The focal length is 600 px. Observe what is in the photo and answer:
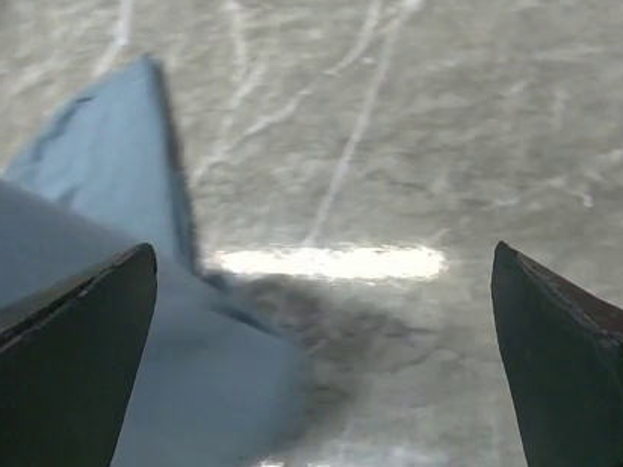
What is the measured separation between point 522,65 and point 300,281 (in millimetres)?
202

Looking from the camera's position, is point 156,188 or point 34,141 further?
point 34,141

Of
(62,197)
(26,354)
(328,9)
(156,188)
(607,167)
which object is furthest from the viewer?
(62,197)

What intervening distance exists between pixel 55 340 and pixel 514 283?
90mm

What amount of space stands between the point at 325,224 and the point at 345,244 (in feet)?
0.066

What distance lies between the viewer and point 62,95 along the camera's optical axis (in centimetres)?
53.6

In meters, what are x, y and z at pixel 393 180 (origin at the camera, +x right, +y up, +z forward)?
(0.054, 0.035, 0.387)

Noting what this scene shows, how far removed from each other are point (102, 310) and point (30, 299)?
1.4 centimetres

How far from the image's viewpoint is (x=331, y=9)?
0.430m

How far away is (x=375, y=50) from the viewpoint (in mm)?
409

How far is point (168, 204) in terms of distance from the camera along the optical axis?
0.451m

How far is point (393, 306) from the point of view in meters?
0.373

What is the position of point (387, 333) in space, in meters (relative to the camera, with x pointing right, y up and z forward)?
(0.048, -0.061, 0.372)

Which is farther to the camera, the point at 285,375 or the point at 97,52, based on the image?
the point at 97,52

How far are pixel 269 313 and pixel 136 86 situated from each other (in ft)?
0.765

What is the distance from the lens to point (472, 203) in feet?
1.188

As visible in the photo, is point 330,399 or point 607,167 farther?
point 330,399

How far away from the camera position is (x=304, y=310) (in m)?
0.398

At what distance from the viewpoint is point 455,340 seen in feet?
1.159

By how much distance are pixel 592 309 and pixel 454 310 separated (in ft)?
0.861

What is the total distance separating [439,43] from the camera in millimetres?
390

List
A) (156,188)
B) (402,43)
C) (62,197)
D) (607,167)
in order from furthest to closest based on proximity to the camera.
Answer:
(62,197), (156,188), (402,43), (607,167)

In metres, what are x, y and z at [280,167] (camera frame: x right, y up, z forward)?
(-0.022, 0.048, 0.425)
